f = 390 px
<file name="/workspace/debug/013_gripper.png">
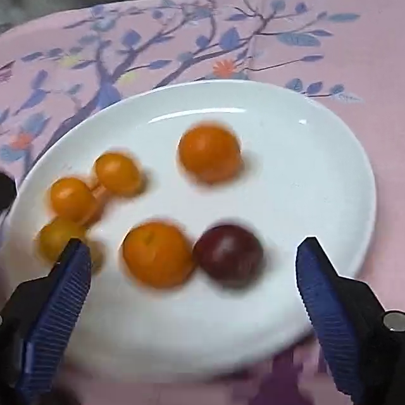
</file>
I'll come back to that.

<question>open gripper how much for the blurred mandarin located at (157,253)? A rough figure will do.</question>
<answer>41 millimetres.</answer>
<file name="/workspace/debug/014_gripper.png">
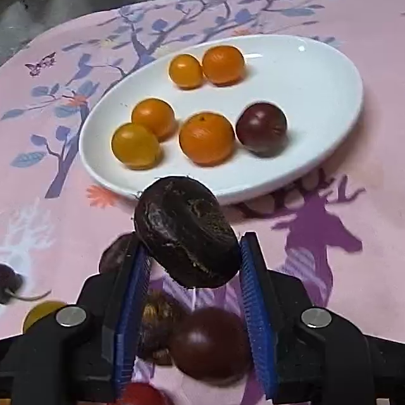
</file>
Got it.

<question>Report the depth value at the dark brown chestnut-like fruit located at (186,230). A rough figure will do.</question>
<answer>105 millimetres.</answer>
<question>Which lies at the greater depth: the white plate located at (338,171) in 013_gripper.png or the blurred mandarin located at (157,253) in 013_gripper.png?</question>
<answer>The white plate.</answer>
